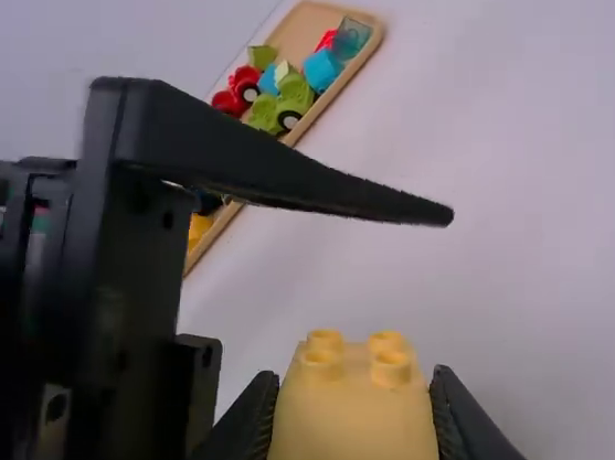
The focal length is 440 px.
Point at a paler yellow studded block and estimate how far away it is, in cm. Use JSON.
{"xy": [353, 432], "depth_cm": 7.7}
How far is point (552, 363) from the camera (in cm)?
20.1
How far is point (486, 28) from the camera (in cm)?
34.4
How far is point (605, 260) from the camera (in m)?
0.21
